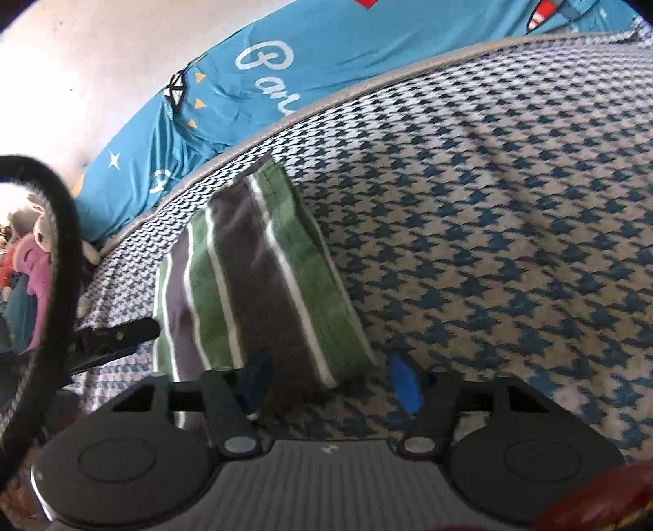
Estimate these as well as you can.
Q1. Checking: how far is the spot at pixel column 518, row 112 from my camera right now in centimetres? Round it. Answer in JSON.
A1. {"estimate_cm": 20}

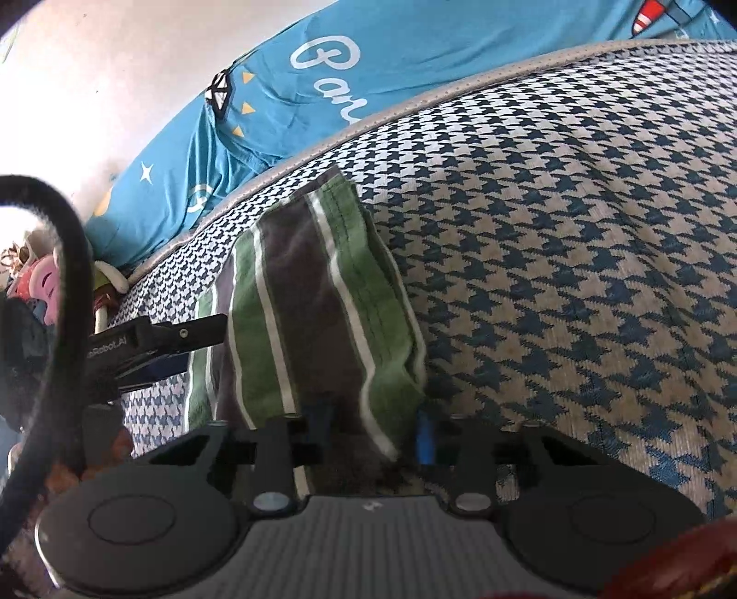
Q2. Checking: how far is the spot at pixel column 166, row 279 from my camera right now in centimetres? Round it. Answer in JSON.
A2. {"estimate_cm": 44}

